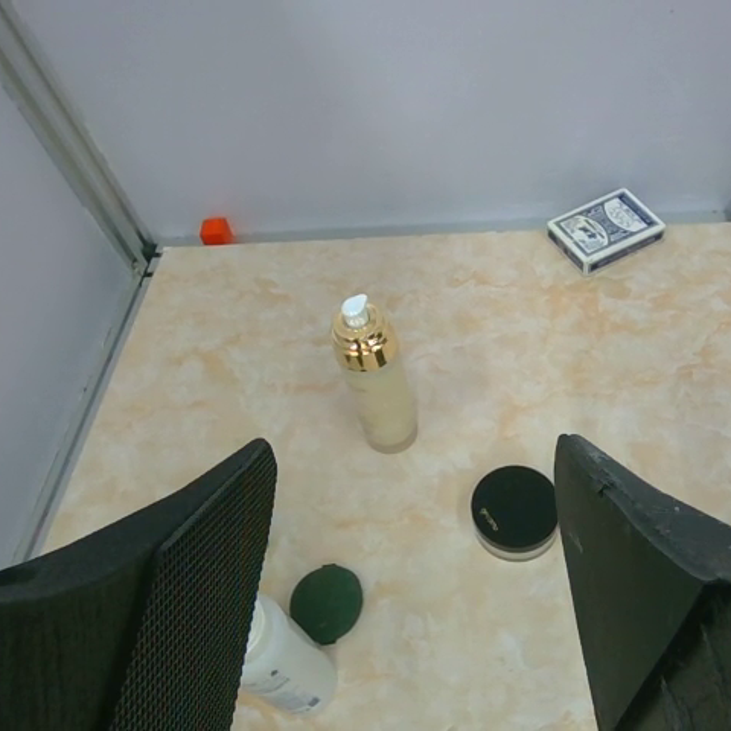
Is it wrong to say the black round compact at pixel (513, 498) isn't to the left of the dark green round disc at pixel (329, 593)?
No
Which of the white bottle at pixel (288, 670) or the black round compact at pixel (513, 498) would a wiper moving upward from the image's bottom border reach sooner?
The white bottle
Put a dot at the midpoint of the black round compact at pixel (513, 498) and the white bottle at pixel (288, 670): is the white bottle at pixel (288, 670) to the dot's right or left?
Left
